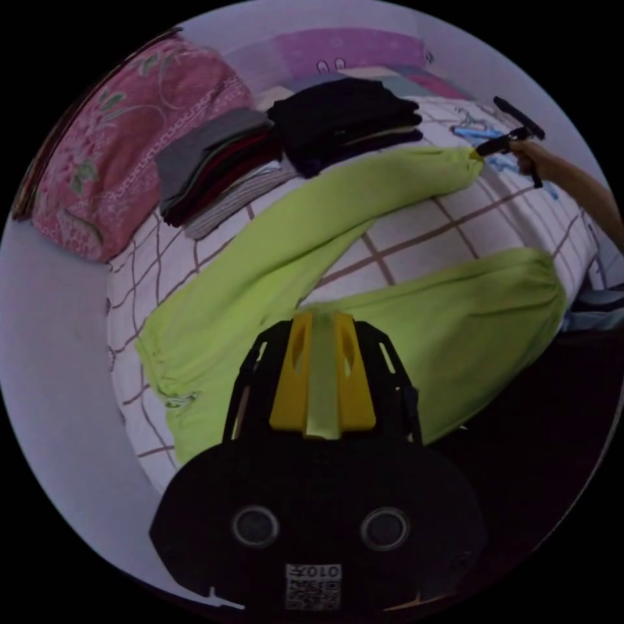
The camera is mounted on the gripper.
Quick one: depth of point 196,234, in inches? It's about 14.6 inches away.
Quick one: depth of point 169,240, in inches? It's about 17.5 inches away.
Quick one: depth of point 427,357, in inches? It's about 9.7 inches away.
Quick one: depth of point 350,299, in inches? It's about 10.9 inches away.
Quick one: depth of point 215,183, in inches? It's about 11.0 inches away.
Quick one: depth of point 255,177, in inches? It's about 12.6 inches away.
